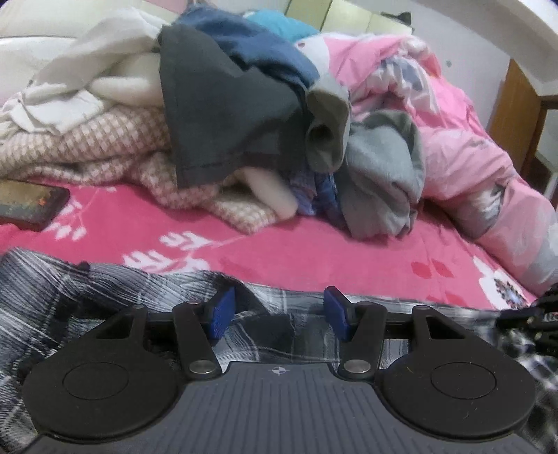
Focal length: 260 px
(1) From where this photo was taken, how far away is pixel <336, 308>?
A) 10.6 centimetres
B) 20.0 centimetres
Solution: A) 10.6 centimetres
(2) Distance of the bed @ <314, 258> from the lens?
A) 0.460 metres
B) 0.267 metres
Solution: B) 0.267 metres
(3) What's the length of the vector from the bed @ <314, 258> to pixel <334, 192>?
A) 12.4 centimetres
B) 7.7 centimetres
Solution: A) 12.4 centimetres
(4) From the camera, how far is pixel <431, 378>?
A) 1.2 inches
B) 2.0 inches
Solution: B) 2.0 inches
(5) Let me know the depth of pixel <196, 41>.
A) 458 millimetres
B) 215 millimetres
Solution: B) 215 millimetres
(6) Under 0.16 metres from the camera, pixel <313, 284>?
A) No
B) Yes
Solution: A) No
